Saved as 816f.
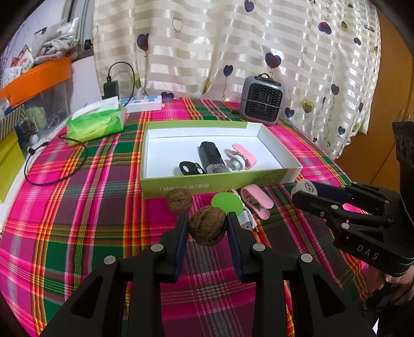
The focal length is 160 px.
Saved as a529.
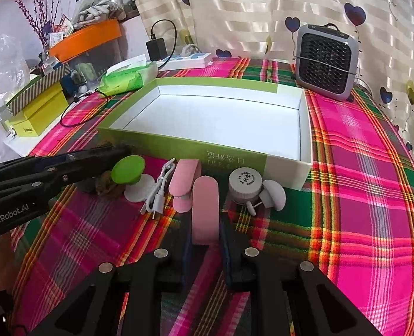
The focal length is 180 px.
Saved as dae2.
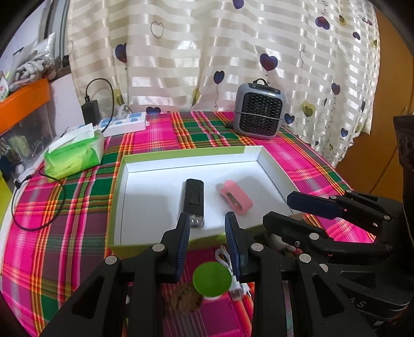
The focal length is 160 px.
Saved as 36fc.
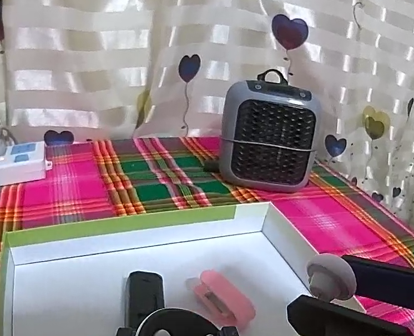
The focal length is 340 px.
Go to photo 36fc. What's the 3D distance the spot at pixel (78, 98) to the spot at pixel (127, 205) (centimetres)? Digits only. 21.2
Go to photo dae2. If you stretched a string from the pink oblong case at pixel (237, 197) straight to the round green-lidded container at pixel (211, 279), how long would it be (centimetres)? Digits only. 10.8
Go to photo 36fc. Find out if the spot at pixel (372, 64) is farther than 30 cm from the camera yes
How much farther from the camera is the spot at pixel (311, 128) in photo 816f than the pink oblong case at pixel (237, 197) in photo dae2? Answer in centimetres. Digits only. 46.8
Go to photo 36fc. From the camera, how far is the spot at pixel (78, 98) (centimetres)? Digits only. 47.6
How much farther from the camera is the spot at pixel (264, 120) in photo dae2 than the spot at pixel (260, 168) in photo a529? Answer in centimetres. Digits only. 19.3
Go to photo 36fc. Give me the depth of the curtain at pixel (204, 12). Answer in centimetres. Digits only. 47.2
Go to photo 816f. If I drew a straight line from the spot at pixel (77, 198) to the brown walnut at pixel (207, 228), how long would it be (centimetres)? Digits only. 19.1
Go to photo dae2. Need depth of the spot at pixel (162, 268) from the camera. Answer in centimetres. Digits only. 6.7
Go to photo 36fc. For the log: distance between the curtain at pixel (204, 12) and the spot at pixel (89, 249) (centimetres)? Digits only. 37.6
